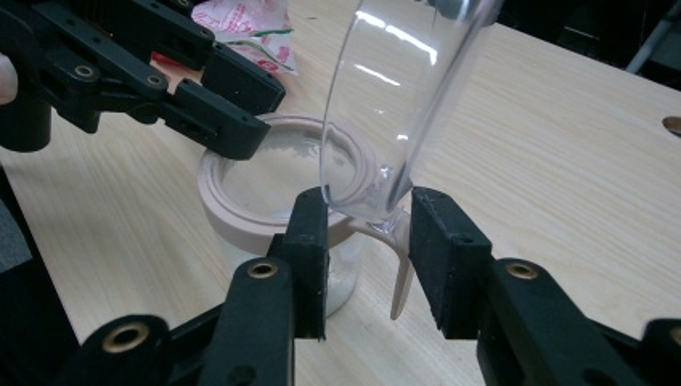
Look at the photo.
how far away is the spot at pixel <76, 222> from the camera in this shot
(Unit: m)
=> 0.240m, roughly.
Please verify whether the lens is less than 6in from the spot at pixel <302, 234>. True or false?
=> True.
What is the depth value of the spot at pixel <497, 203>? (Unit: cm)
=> About 27.2cm from the camera.
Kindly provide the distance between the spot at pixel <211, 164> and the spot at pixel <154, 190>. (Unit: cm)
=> Approximately 13.6cm.
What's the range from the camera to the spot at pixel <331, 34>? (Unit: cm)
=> I'd estimate 45.9cm.
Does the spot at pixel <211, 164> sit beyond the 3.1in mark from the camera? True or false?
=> True.
